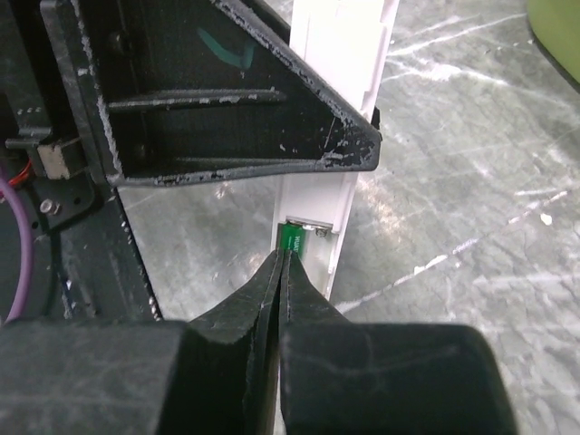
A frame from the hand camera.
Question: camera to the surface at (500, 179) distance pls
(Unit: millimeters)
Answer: About 231 mm from the camera.

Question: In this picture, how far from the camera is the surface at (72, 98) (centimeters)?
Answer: Its depth is about 9.3 cm.

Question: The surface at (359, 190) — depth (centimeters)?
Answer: 24.7 cm.

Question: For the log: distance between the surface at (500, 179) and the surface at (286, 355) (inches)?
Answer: They're about 9.5 in apart.

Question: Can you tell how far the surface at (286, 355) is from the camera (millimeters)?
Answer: Maybe 32 mm.

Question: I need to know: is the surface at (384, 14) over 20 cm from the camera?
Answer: no

